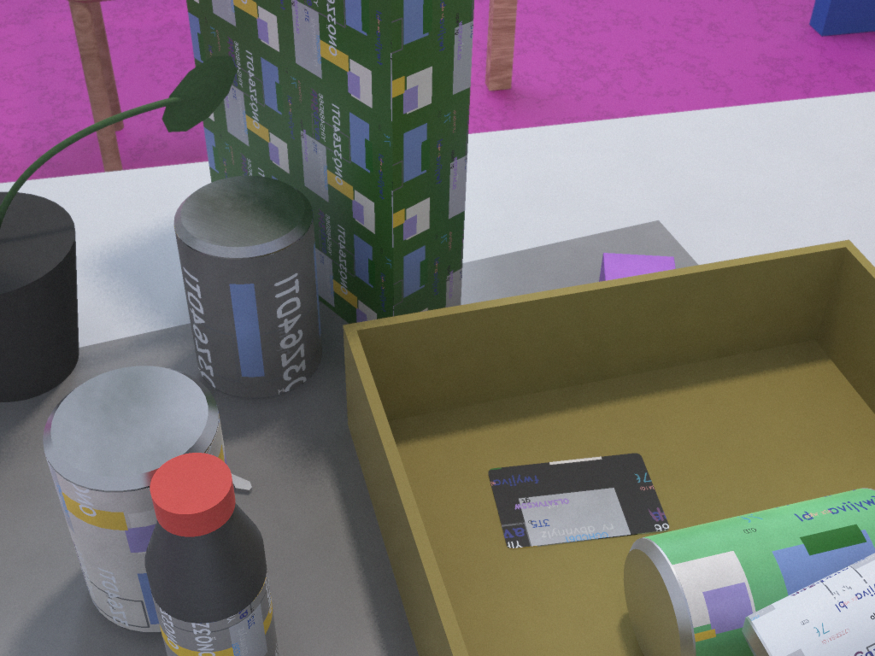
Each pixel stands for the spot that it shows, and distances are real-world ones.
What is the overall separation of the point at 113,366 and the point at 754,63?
78.87 inches

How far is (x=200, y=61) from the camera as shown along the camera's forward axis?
68.2cm

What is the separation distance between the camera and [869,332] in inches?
24.64

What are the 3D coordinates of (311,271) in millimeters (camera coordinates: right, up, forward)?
(-69, 31, 604)

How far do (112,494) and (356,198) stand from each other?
234mm

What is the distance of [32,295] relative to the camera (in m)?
0.581

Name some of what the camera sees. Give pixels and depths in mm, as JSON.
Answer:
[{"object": "can", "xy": [250, 284], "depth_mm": 577}, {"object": "card", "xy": [576, 500], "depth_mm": 580}]

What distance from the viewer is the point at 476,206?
2.589 feet

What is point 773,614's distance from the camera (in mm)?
428

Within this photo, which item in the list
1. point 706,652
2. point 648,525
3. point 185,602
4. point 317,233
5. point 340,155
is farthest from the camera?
point 317,233

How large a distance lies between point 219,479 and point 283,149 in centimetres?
29.2

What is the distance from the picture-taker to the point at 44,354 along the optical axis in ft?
2.024

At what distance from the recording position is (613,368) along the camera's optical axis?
64.7cm

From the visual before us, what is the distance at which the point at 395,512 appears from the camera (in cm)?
51.0

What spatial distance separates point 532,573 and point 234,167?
332 mm

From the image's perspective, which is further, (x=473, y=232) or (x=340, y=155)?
(x=473, y=232)

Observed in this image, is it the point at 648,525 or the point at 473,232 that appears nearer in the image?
the point at 648,525

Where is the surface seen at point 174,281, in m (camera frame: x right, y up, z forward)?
(-0.171, 0.030, 0.718)
